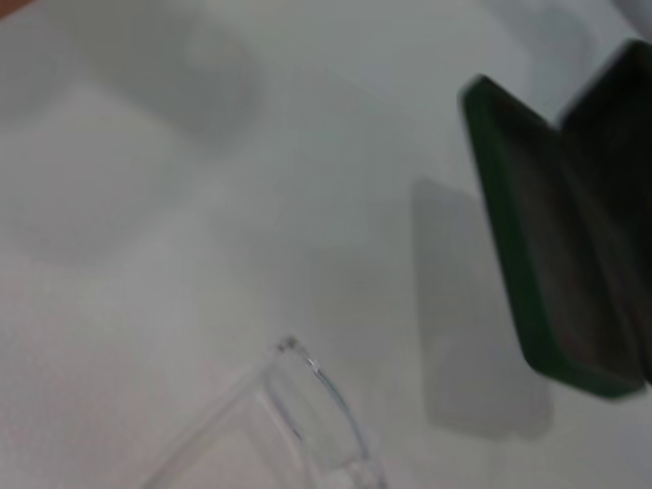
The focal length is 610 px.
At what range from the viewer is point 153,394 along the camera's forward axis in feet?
0.945

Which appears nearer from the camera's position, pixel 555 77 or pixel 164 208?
pixel 164 208

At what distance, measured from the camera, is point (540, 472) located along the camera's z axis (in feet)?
1.306

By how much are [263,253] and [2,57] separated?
15.7 cm

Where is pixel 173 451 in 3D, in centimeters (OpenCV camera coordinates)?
(-7.3, 9.5, 28.6)

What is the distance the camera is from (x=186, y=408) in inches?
11.58

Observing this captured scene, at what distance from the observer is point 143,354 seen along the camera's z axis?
0.291m

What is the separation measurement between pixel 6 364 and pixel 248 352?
0.358 feet

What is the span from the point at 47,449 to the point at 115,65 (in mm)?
190

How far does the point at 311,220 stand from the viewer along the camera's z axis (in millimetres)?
361

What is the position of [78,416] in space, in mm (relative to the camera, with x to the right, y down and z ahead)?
(-110, 74, 270)

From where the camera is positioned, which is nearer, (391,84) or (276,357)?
(276,357)

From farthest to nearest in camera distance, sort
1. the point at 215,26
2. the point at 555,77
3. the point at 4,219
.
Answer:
the point at 555,77, the point at 215,26, the point at 4,219

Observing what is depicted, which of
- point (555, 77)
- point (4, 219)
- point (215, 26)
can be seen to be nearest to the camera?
point (4, 219)

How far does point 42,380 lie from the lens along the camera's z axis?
0.266 metres

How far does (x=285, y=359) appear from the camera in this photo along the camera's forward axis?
0.328 meters

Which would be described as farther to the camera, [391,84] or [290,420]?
[391,84]

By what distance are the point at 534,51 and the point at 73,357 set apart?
444 mm

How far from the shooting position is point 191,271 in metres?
0.314

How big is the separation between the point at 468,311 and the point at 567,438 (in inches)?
4.47

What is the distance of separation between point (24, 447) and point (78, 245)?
0.296ft

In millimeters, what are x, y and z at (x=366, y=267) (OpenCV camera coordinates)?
(20, 13, 372)

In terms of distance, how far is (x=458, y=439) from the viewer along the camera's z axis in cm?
37.0
